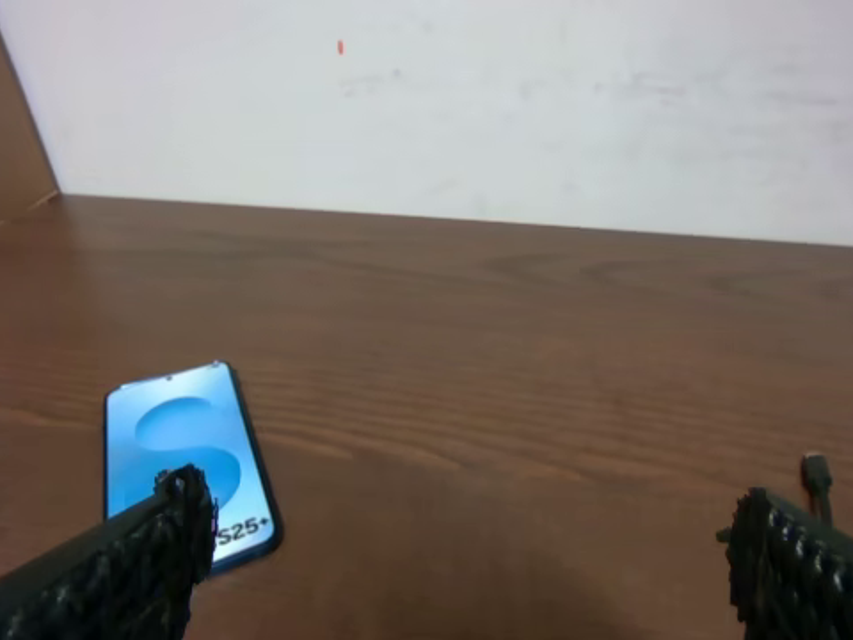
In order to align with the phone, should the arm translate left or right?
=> left
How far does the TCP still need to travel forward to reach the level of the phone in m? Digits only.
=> 0.208
